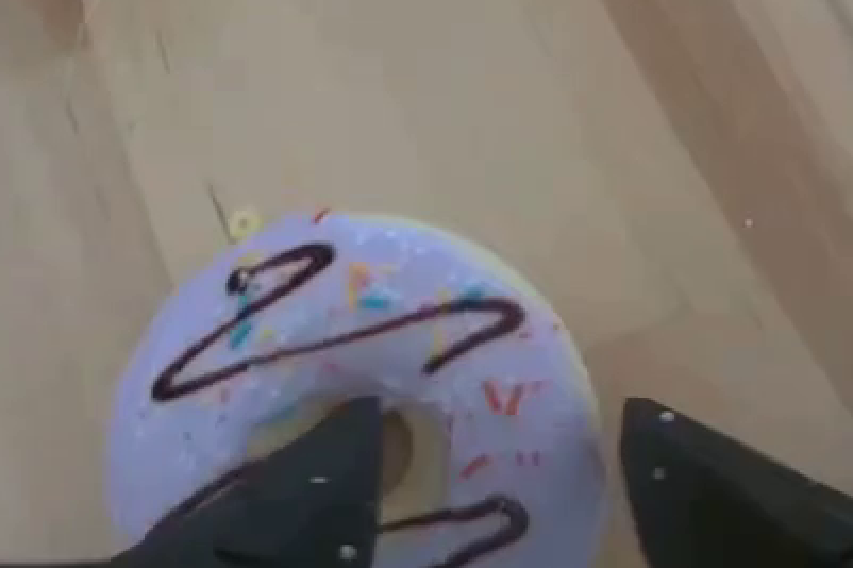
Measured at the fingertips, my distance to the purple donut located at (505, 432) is 0.2 centimetres.
